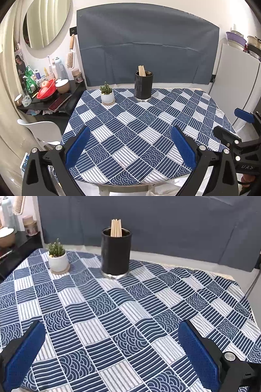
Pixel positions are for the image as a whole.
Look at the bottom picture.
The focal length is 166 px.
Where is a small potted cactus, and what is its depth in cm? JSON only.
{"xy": [58, 256], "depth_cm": 60.8}
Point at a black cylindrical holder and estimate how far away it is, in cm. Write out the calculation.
Location: (115, 254)
Endpoints: (101, 253), (129, 253)
Apparent span = 129 - 101 = 28 px
True span ≈ 10.1 cm
Distance = focal length · true span / apparent span = 166 · 10.1 / 28 = 59.9 cm
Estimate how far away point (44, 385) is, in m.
0.29
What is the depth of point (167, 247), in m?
0.73
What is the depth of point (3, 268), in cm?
59.1
